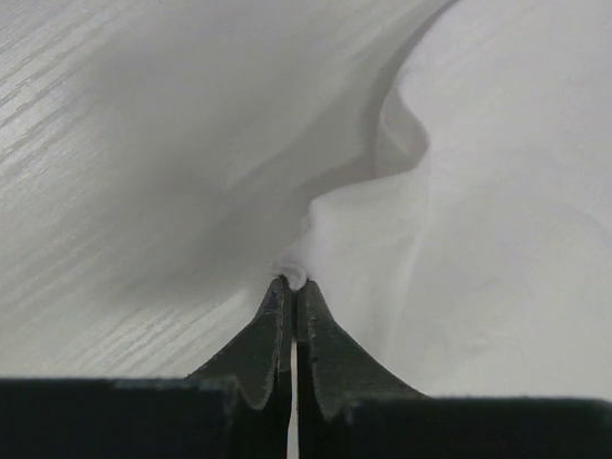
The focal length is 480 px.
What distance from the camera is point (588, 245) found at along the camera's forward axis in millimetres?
232

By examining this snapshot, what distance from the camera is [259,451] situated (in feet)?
0.163

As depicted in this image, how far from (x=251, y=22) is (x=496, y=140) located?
109 mm

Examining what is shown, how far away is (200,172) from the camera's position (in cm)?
15.8

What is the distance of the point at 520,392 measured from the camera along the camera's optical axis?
9.49 inches

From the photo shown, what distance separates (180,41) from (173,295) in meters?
0.082

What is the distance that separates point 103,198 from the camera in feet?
0.489

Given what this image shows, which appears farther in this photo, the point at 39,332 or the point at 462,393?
the point at 462,393

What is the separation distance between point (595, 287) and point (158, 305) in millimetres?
211

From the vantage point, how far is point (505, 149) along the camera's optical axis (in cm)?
20.0

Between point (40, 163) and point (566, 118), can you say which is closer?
point (40, 163)

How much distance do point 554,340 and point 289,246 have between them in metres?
0.154

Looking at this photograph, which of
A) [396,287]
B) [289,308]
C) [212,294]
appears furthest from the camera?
[396,287]

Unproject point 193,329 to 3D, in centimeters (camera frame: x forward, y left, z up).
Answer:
(17.1, 4.0, -3.6)

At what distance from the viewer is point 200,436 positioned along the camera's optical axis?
3.2 centimetres

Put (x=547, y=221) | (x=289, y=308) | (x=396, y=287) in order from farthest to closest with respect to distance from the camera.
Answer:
(x=547, y=221)
(x=396, y=287)
(x=289, y=308)

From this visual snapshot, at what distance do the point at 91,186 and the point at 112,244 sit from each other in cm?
2.0

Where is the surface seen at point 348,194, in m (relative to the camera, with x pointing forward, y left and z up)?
(0.178, -0.015, 0.013)

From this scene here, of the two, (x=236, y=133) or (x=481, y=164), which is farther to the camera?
(x=481, y=164)

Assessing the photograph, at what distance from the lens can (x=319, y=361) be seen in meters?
0.085

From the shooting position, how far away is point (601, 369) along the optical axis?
10.24 inches

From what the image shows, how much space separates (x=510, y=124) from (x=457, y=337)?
0.094 m

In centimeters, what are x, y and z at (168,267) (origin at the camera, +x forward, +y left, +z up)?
(16.2, 4.6, -1.3)
